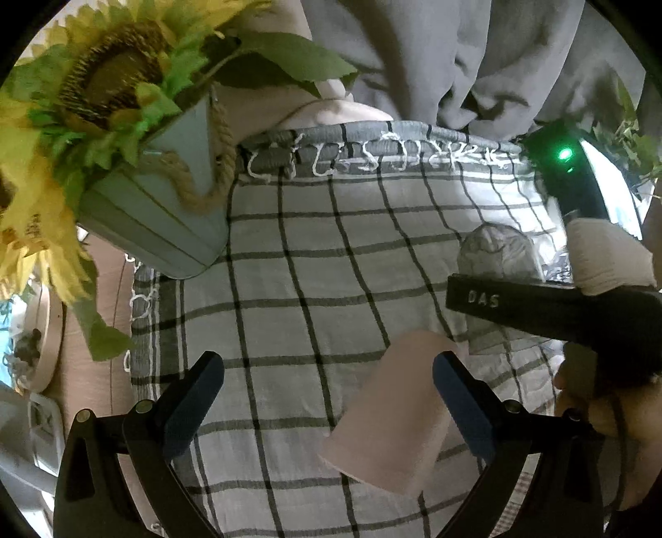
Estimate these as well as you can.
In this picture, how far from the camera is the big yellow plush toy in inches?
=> I don't see a big yellow plush toy.
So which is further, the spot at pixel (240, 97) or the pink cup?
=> Given the spot at pixel (240, 97) and the pink cup, the farther one from the lens is the spot at pixel (240, 97).
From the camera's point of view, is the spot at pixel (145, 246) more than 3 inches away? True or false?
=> True.
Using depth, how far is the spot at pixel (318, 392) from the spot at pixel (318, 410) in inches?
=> The vector from the spot at pixel (318, 392) to the spot at pixel (318, 410) has a length of 0.6 inches.
